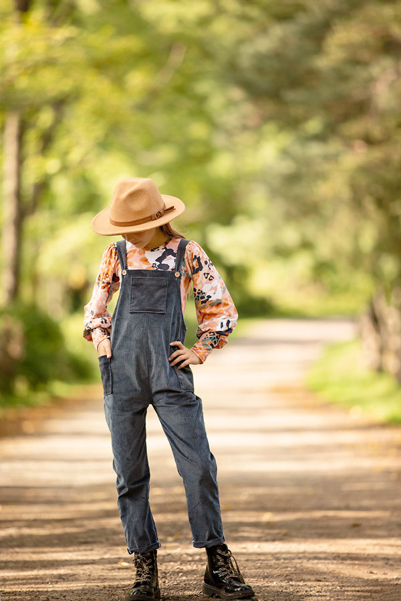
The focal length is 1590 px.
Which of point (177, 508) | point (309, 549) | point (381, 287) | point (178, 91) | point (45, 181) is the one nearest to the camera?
point (309, 549)

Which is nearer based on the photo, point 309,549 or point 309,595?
point 309,595

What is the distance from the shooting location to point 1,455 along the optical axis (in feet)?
54.7

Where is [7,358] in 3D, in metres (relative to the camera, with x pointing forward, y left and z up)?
(24.33, 2.95, -0.89)

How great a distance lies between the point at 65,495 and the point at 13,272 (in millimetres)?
14078

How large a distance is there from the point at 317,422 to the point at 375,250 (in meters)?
2.48

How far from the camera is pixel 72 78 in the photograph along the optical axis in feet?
70.2

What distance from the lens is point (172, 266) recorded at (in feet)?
23.9

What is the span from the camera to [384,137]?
19120mm

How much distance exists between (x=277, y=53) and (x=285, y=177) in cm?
186

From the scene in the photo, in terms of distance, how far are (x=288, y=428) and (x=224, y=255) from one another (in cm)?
1949

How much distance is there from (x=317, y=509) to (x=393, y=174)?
754 centimetres

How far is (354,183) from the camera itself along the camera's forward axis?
62.4ft

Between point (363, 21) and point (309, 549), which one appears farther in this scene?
point (363, 21)

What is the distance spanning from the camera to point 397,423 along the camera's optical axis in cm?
1967

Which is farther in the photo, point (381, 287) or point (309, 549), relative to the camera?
point (381, 287)

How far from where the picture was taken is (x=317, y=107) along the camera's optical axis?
20.9 metres

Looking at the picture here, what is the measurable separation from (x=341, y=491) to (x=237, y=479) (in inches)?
56.0

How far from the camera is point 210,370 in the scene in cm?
3486

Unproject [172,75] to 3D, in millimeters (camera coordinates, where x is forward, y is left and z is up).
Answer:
(39217, 701, 5551)

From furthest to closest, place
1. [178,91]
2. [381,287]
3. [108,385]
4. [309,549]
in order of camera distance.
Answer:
[178,91], [381,287], [309,549], [108,385]

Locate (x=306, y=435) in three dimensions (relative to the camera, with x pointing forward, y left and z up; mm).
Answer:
(18661, -1244, -1582)

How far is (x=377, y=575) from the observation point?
26.5 feet
